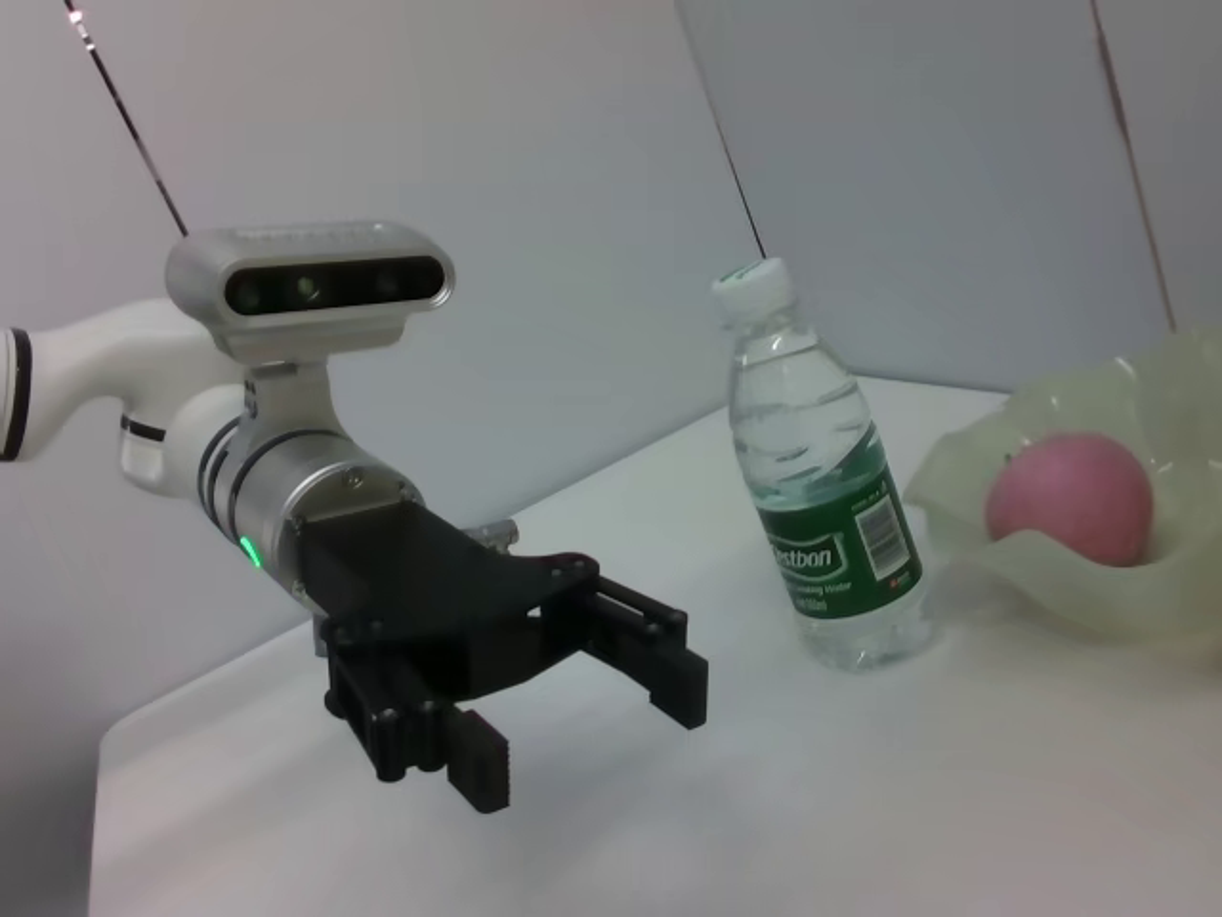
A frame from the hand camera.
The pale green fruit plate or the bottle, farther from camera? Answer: bottle
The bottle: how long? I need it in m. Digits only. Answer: 0.18
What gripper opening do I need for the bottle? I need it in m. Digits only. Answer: 0.06
